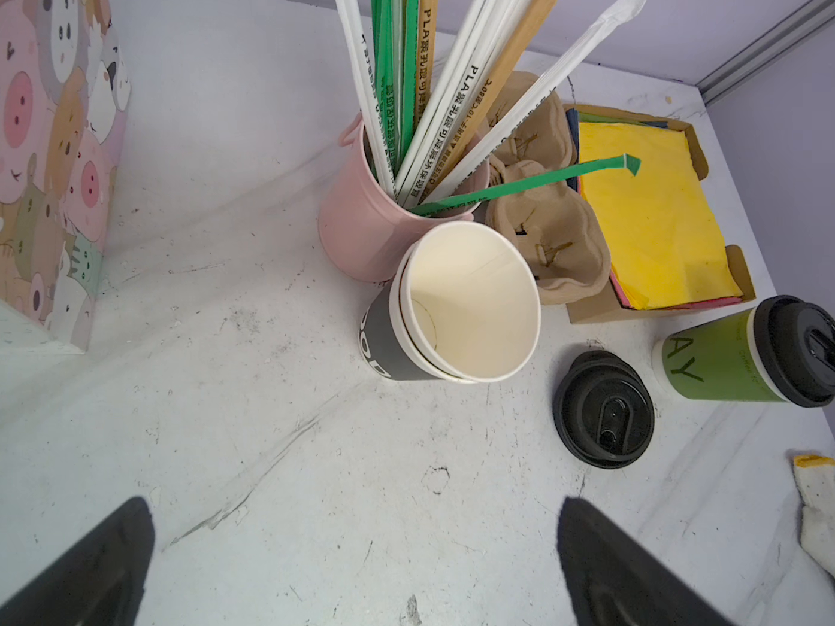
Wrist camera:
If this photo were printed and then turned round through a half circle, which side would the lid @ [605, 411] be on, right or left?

Left

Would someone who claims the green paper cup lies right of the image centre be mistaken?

No

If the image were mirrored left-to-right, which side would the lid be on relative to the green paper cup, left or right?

Right

